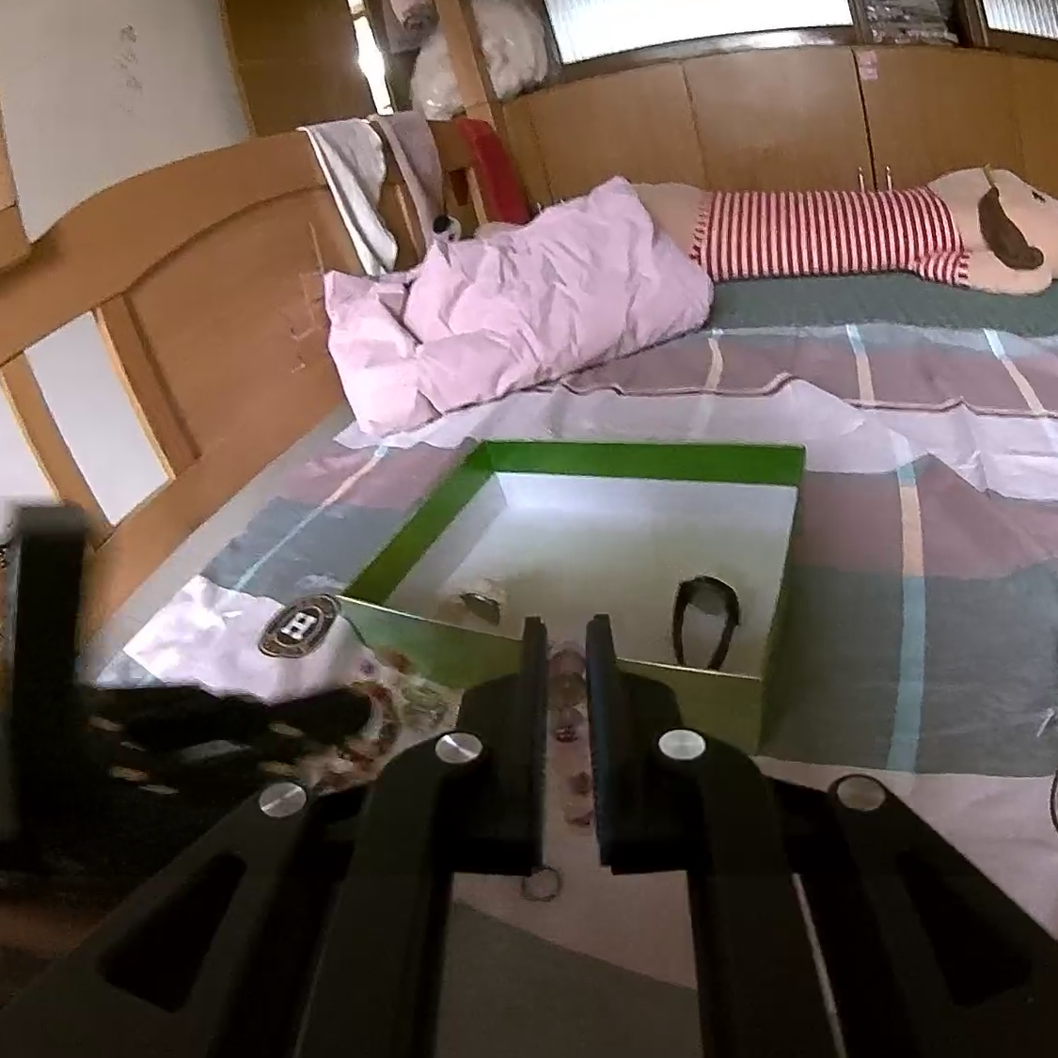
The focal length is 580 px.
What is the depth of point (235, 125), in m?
1.640
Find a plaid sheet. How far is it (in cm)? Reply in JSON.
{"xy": [1040, 539], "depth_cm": 32.6}
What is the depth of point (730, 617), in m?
0.348
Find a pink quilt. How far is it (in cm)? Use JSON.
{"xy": [497, 314], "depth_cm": 75.0}
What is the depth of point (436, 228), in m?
0.976
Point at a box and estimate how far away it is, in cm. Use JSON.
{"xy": [576, 530], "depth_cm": 48.3}
